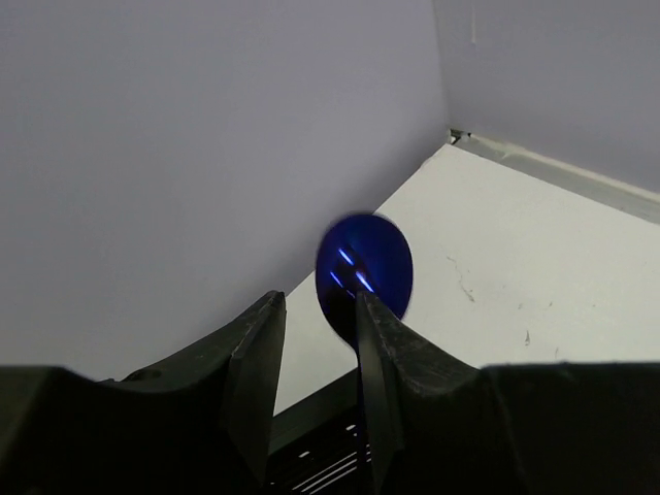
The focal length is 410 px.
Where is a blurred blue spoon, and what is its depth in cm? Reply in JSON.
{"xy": [364, 271], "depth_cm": 16.2}
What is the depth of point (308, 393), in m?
0.32
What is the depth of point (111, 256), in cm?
28.4
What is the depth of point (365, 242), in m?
0.17
